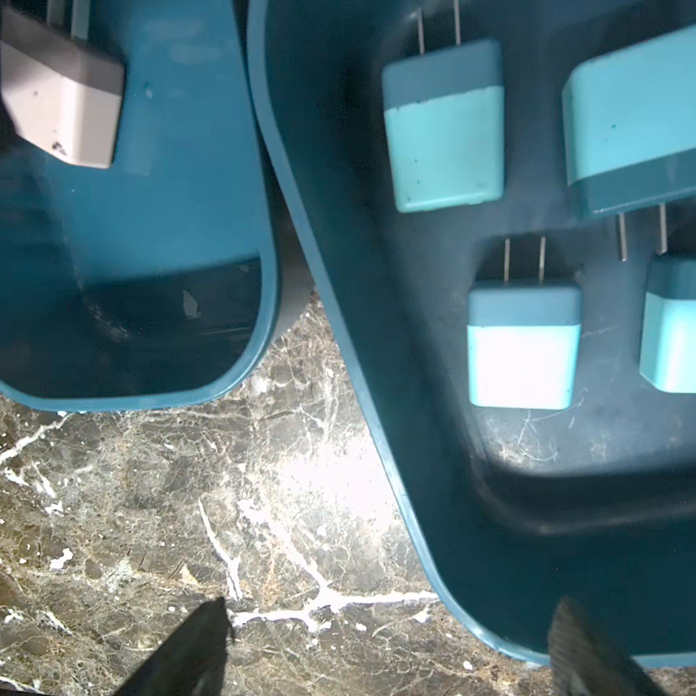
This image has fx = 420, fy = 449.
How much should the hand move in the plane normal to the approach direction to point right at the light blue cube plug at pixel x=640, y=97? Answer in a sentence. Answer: To face the light blue cube plug at pixel x=640, y=97 head-on, the hand should translate 3.1 in to the right and 4.1 in up.
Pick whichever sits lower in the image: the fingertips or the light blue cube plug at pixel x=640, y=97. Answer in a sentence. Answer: In the image, the fingertips appear lower than the light blue cube plug at pixel x=640, y=97.
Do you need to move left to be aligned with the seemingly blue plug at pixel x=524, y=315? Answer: no
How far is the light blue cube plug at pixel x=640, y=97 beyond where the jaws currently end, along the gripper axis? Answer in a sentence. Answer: In the pointing direction, the distance still to close between the jaws and the light blue cube plug at pixel x=640, y=97 is 3.7 in.
